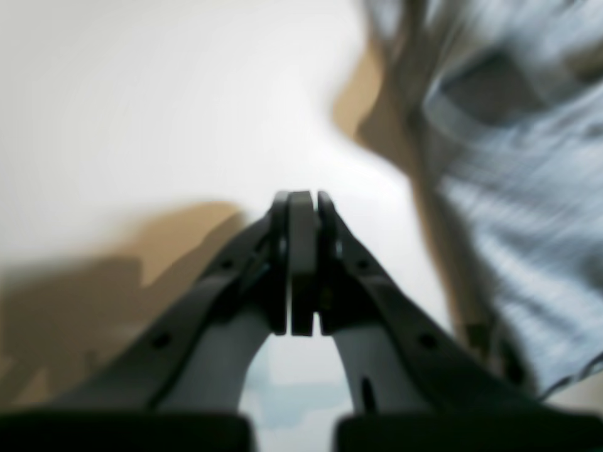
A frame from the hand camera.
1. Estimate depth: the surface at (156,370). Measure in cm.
About 5.6 cm.
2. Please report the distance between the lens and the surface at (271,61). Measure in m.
About 0.134 m.
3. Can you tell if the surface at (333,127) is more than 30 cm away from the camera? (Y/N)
N.
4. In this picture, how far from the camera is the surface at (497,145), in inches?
About 5.7 in.
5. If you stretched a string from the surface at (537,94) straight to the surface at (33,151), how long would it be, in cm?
About 19.9 cm.
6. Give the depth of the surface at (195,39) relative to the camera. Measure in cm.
About 12.8 cm.
